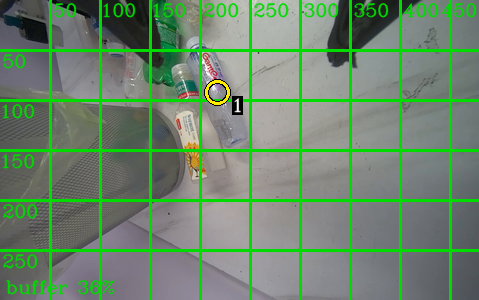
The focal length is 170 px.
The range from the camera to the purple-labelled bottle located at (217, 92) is 277 millimetres.
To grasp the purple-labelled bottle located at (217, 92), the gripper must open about 51 millimetres.
